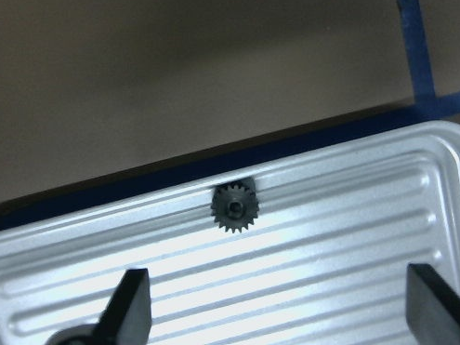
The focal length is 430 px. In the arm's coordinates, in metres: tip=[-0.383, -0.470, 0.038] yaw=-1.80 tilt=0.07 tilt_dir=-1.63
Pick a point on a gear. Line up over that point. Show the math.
Gear: pixel (234, 205)
Going straight down, the gripper lands at: (262, 234)
Gap right in the image: about -0.013 m
Gap up in the image: about 0.017 m
Image right, in the arm's axes = (cos(yaw), sin(yaw)) = (cos(-1.80), sin(-1.80)) = (-0.227, -0.974)
Image up, in the arm's axes = (-sin(yaw), cos(yaw)) = (0.974, -0.227)
Move = gap right * image right + gap up * image up = -0.013 * (-0.227, -0.974) + 0.017 * (0.974, -0.227) = (0.020, 0.009) m
Target = tip + move = (-0.383, -0.470) + (0.020, 0.009) = (-0.363, -0.461) m
Length of the move = sqrt(0.020^2 + 0.009^2) = 0.022 m
Lined up to begin with (within 0.02 m)? 0.022 >= 0.02, so no
